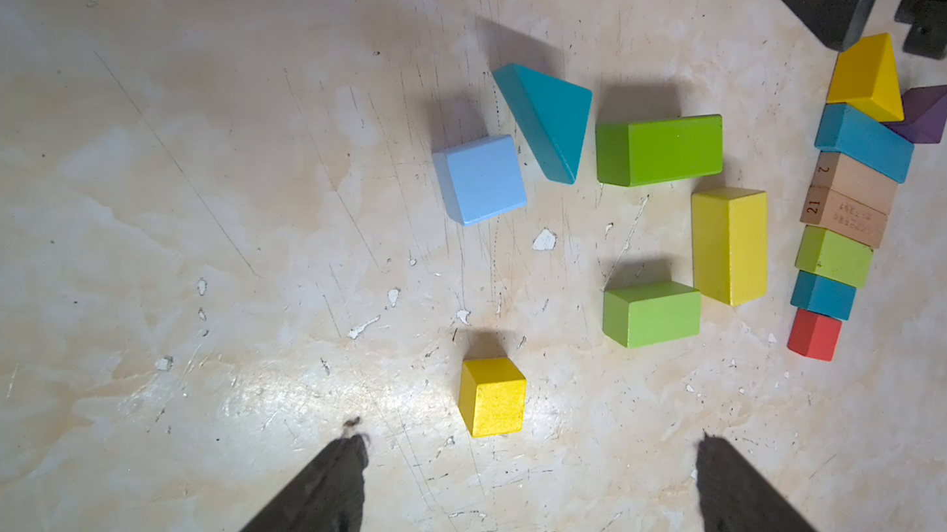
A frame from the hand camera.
[request] State whether the block column at (847, 208) appears left or right of the gripper.
[reply] right
